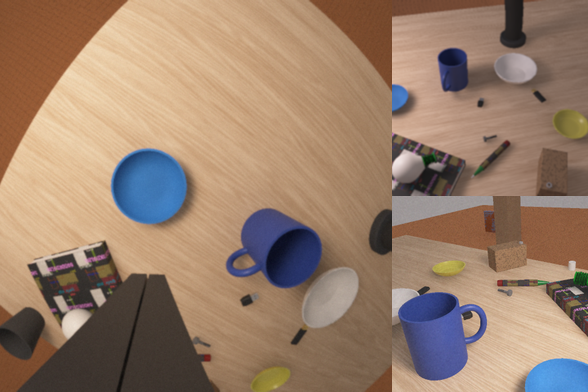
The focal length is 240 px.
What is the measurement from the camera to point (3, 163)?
2.753 ft

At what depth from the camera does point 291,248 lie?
1.069 ft

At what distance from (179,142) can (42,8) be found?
3.912 ft

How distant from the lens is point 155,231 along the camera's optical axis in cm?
33.0

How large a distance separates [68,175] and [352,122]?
0.460m

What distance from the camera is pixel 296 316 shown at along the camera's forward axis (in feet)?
1.257

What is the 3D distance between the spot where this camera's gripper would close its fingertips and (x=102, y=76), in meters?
0.309

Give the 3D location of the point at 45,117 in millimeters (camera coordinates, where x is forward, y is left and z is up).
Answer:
(287, 219, 117)

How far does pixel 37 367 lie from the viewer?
3.411ft

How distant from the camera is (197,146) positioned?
317 mm

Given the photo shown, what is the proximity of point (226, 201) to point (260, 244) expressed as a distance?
8.7cm

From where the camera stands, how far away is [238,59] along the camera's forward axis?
0.989ft

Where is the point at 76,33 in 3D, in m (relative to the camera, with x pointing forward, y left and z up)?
(0.782, 0.513, 0.727)

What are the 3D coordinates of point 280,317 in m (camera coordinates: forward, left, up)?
(0.379, -0.158, -0.220)

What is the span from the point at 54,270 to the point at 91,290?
0.065 metres

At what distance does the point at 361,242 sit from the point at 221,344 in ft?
1.056

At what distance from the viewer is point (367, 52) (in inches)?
36.13

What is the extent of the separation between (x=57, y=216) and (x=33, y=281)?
14.0cm

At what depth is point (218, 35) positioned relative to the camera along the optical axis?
29.3 centimetres
